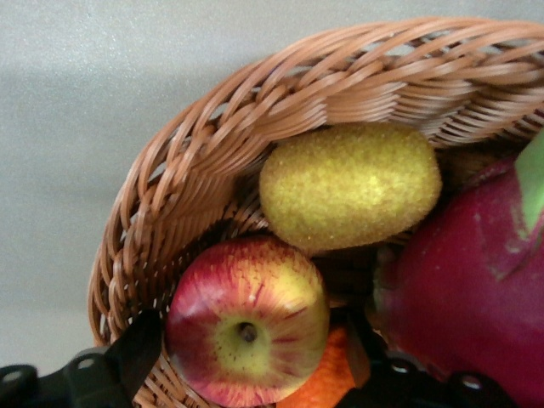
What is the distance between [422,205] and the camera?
0.110 metres

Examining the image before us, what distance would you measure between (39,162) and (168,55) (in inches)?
3.71

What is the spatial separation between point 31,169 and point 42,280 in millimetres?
74

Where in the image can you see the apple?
(247, 332)

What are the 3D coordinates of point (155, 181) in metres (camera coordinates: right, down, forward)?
(-0.040, -0.009, 0.112)

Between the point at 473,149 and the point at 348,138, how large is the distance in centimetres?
5.9

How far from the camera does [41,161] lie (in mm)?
179

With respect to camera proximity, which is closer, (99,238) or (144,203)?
(144,203)

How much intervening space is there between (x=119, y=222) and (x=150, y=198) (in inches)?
0.65

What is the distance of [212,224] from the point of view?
16.3 cm

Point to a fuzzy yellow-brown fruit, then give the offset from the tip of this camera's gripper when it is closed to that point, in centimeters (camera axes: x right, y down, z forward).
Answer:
[348,182], offset (3.4, -7.0, -5.8)

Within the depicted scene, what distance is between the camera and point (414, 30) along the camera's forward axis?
0.094 metres

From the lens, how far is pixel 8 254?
7.91 inches

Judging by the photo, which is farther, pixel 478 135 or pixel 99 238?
pixel 99 238

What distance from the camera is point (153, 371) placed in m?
0.157

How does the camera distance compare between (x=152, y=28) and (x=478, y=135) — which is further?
(x=152, y=28)

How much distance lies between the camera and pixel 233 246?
0.139m

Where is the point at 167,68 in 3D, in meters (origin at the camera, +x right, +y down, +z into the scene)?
(-0.052, -0.068, 0.159)

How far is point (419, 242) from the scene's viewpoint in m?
0.122
